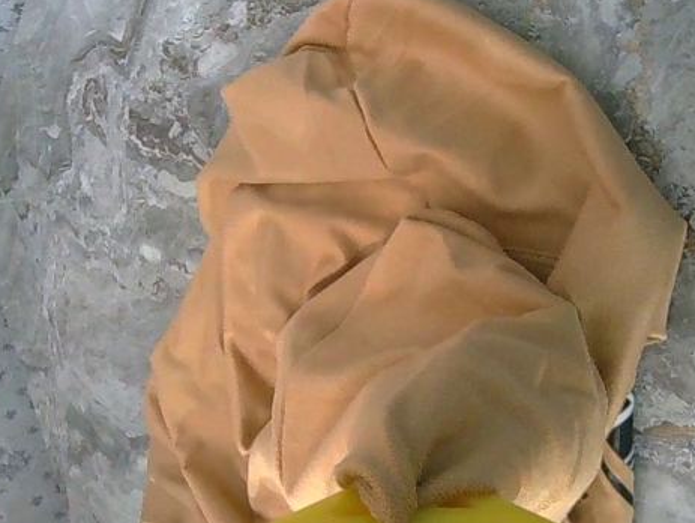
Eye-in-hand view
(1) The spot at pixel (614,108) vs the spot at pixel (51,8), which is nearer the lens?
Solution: the spot at pixel (614,108)
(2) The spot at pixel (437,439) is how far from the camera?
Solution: approximately 8.3 cm
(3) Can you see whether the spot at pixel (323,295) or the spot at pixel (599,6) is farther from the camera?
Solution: the spot at pixel (323,295)
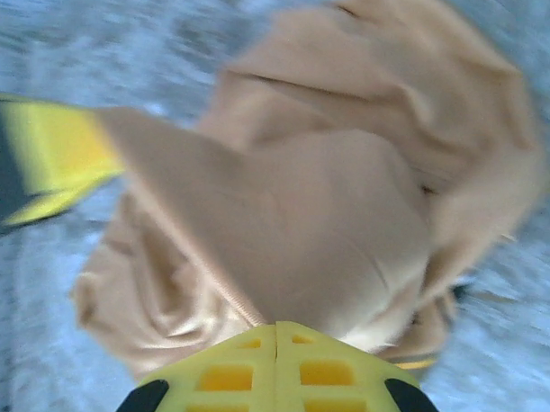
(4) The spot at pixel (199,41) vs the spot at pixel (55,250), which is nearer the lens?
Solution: the spot at pixel (199,41)
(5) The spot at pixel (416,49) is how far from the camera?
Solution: approximately 20.1 cm
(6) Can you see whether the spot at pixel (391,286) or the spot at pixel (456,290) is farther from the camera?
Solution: the spot at pixel (456,290)
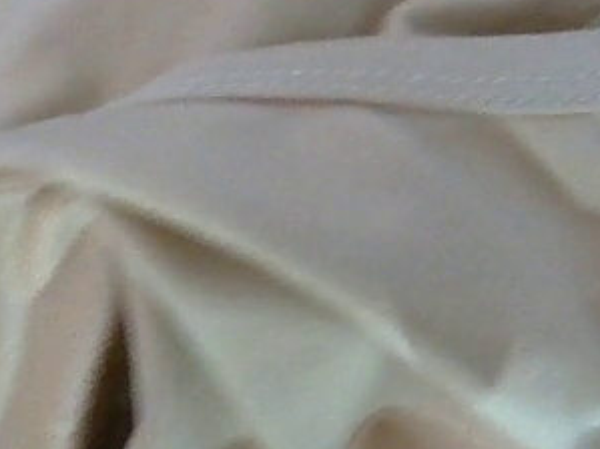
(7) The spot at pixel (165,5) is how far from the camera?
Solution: approximately 13.5 cm
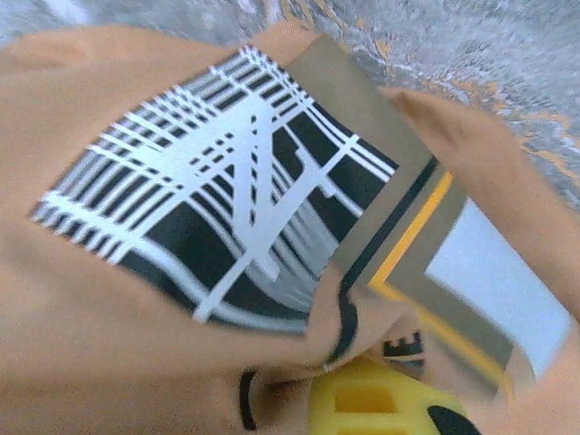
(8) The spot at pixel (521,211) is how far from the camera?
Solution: approximately 13.0 cm
